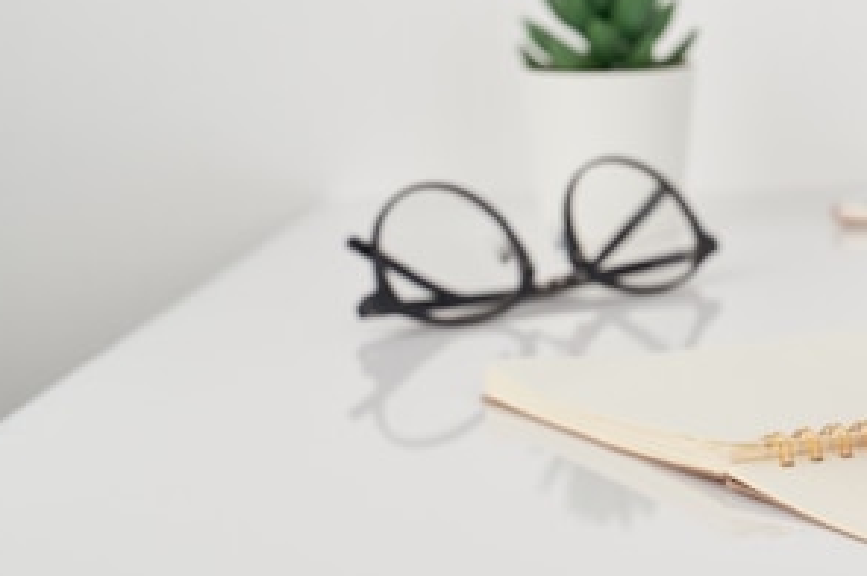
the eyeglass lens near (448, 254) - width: 0.05m
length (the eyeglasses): 0.14m
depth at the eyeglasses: 1.43m
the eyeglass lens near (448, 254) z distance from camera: 1.45m
